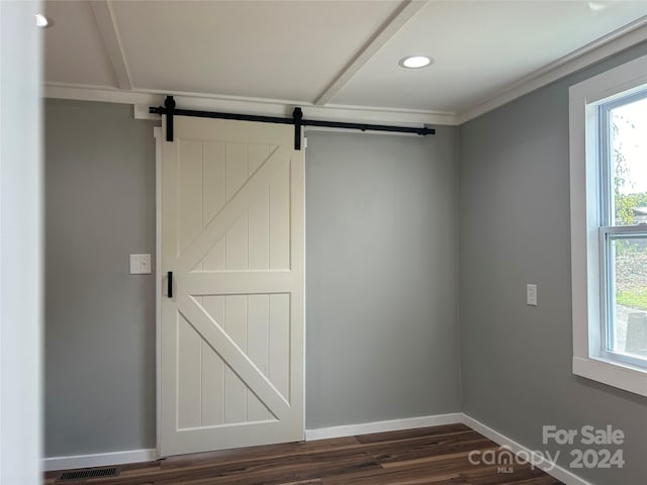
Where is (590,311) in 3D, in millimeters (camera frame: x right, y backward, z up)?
(1456, -2488, -377)

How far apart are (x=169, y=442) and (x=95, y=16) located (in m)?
2.52

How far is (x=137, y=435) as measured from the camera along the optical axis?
3.01 meters

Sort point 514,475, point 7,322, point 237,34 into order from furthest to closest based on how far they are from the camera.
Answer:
point 514,475 → point 237,34 → point 7,322

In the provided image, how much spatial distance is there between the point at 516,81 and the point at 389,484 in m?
2.60

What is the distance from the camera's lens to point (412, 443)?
3.27 meters

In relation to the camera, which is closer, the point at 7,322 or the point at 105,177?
the point at 7,322

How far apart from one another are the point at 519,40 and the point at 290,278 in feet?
6.59

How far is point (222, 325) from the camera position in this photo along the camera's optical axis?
10.3ft

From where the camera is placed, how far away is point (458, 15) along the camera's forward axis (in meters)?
2.05

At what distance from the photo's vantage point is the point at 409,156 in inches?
141

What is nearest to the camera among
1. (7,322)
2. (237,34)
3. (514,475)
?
(7,322)

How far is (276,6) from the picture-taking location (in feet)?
6.45

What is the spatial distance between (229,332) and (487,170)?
218cm

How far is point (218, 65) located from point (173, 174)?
820 millimetres

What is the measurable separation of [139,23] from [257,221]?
4.74 feet

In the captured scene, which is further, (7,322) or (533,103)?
(533,103)

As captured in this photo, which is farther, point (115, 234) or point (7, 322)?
point (115, 234)

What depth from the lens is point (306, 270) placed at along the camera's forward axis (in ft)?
11.0

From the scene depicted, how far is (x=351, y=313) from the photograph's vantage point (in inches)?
135

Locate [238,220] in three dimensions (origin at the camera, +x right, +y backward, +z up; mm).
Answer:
(-591, -3164, 150)

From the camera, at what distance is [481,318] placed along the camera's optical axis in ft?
11.2

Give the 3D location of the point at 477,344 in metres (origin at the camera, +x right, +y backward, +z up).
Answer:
(1.17, -3.46, -0.77)
